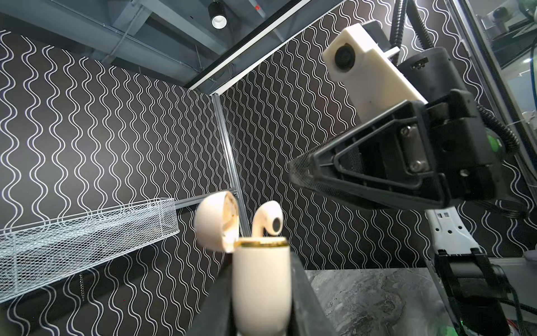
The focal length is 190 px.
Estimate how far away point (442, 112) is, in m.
0.123
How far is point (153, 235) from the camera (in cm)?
53.4
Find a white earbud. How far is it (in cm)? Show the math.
Position in the image: (269, 214)
Opposite edges: (253, 218), (283, 218)
Apparent span = 283 − 253 = 30 px
True span ≈ 1.3 cm
Distance from the camera = focal length × true span ÷ apparent span = 190 × 1.3 ÷ 30 = 8.2 cm
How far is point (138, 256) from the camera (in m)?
0.612
